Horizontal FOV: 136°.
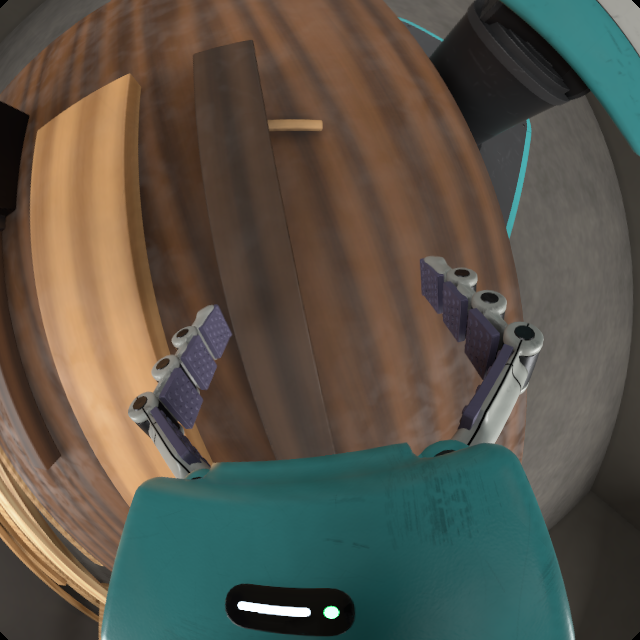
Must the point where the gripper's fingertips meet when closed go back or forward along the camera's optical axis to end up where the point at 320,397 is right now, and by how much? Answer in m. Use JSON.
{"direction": "forward", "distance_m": 0.040}

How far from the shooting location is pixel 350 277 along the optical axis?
0.21 metres

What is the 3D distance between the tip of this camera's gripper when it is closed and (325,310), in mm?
68

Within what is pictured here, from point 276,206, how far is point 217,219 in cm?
3.9

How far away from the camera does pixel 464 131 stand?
198 millimetres

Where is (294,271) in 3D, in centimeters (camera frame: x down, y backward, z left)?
(-3.1, -16.9, 1.6)

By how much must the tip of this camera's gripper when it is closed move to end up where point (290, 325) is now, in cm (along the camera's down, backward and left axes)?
(1.6, -2.7, 1.9)

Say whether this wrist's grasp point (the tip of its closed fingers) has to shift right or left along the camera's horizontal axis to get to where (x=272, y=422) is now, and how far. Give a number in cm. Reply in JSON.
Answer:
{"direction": "left", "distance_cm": 3.5}

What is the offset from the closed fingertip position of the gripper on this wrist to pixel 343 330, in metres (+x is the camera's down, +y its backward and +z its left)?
(0.021, -0.072, -0.020)

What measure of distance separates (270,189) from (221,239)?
4.5cm

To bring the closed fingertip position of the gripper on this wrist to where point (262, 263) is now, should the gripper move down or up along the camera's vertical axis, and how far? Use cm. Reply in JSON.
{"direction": "up", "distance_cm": 2.3}

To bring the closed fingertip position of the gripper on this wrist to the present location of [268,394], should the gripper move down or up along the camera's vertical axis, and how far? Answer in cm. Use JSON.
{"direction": "down", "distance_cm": 6.6}

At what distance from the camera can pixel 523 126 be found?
1.224 ft

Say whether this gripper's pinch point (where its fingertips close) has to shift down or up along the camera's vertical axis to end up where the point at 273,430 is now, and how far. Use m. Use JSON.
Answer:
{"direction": "down", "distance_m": 0.097}

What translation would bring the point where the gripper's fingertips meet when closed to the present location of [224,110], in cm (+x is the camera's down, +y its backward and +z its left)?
(-13.3, 1.0, 6.6)

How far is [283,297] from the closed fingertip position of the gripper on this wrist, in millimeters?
32

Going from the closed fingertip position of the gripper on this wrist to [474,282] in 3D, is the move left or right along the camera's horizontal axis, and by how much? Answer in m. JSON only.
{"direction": "right", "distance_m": 0.070}

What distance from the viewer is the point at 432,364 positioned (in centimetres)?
23.8

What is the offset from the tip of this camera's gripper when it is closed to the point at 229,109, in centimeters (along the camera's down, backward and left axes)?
(-13.3, 1.0, 6.2)

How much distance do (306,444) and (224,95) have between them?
271 mm
